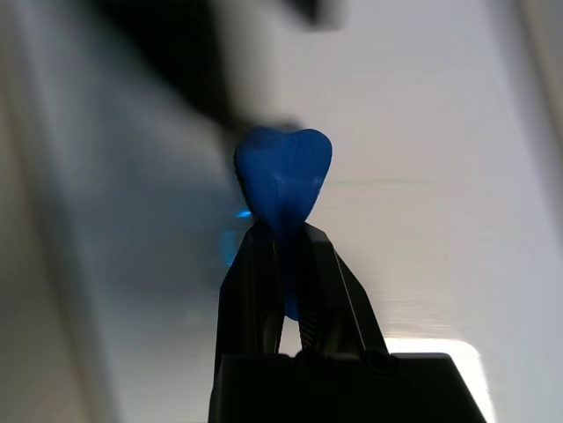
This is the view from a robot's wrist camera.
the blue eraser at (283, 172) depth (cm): 13.0
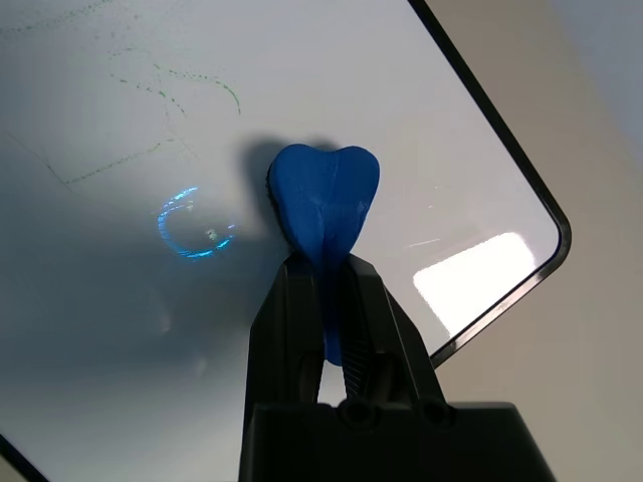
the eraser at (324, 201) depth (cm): 13.1
